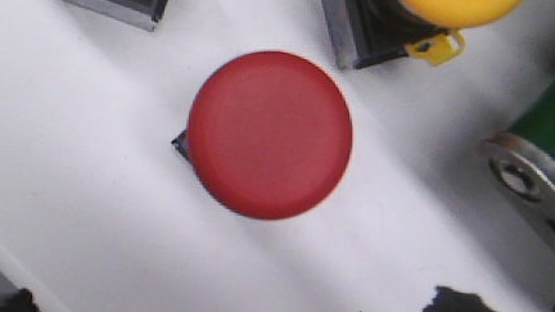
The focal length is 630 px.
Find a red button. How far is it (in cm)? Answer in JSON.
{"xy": [270, 121], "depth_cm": 14.2}
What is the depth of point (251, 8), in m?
0.217
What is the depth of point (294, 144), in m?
0.142
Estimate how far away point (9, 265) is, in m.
0.208
